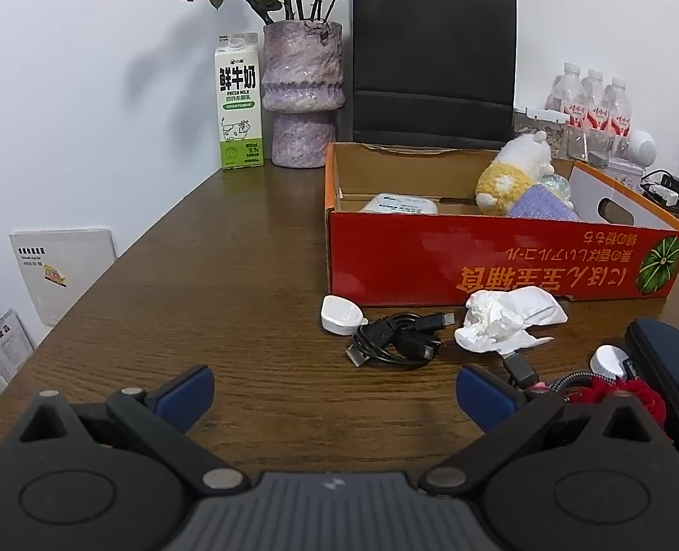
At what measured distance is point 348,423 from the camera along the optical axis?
0.586ft

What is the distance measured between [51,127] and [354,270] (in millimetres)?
885

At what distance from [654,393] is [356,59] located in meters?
0.551

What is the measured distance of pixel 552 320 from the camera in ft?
0.731

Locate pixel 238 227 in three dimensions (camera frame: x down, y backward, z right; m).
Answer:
(-0.050, -0.388, -0.105)

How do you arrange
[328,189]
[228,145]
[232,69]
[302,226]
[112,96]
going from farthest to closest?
[112,96], [228,145], [232,69], [302,226], [328,189]

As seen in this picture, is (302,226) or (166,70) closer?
(302,226)

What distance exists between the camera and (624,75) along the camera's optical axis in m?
0.544

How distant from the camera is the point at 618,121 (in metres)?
0.556

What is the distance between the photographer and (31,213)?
0.779 m

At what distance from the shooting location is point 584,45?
0.531m

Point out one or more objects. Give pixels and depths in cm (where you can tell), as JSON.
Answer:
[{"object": "white flat packet", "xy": [400, 204]}, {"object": "green-and-white milk carton", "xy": [238, 103], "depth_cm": 55.9}, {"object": "crumpled white tissue", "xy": [508, 320], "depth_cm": 21.6}, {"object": "small white plastic spoon-shaped dish", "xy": [339, 315], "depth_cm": 23.5}]

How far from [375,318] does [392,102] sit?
0.410 meters

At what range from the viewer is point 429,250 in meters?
0.236

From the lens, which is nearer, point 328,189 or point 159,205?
point 328,189

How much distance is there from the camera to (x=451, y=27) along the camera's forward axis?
1.540 ft

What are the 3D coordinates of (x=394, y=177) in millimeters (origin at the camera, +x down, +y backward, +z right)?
(-116, -439, 65)

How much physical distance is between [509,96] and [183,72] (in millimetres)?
589
